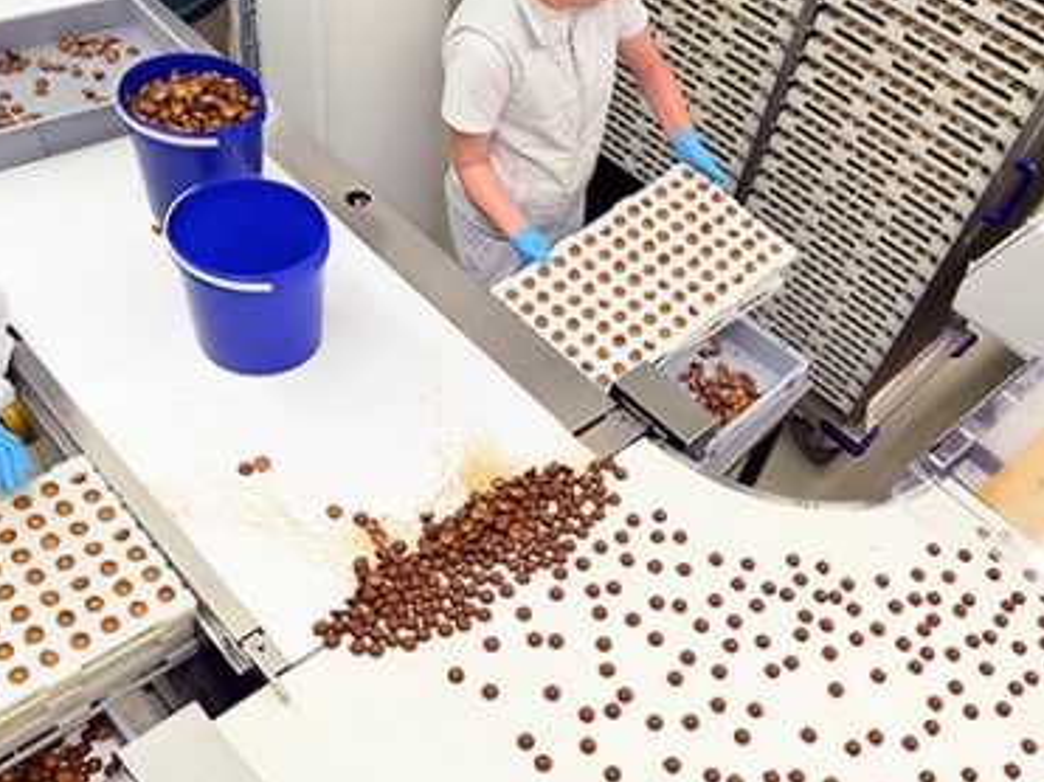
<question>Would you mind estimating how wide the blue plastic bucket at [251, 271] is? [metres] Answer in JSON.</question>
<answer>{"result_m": 0.28}</answer>
